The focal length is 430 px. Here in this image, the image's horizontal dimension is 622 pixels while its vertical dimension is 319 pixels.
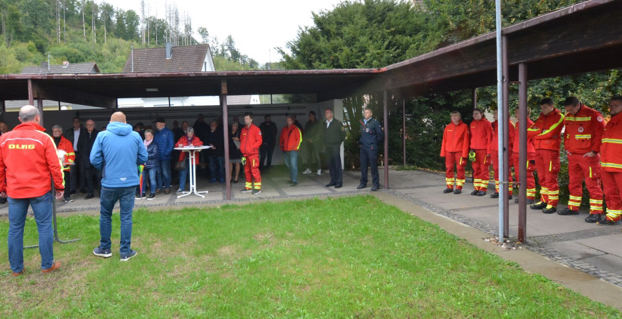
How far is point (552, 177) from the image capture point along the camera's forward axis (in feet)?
23.4

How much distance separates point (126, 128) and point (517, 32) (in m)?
4.92

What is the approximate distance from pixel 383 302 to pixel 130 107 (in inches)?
517

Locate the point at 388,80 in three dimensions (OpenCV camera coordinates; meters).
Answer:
(1.71, -1.74, 9.56)

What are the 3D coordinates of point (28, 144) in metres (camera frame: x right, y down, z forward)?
(-3.03, -0.15, 4.63)

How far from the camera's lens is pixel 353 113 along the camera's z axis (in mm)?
15713

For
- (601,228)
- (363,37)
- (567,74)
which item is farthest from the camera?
(363,37)

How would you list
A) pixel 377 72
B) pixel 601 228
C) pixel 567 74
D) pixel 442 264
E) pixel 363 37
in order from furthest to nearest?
1. pixel 363 37
2. pixel 377 72
3. pixel 567 74
4. pixel 601 228
5. pixel 442 264

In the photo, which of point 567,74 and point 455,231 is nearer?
point 455,231

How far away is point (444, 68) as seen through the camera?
7230 mm

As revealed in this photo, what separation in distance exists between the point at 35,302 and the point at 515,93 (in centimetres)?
1320

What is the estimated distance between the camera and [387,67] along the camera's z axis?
9121mm

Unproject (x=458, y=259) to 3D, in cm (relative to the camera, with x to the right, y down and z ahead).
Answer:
(166, 113, 483)

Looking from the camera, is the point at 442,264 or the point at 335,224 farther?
the point at 335,224

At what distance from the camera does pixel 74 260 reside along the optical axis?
529 cm

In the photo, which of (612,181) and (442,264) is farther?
(612,181)

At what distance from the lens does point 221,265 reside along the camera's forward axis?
4.94 meters

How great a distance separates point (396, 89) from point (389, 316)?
708 centimetres

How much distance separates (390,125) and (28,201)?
43.4 ft

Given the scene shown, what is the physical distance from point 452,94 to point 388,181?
6750mm

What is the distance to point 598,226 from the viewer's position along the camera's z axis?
622 centimetres

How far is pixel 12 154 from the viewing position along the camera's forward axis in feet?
15.1

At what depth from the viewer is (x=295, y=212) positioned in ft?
24.9
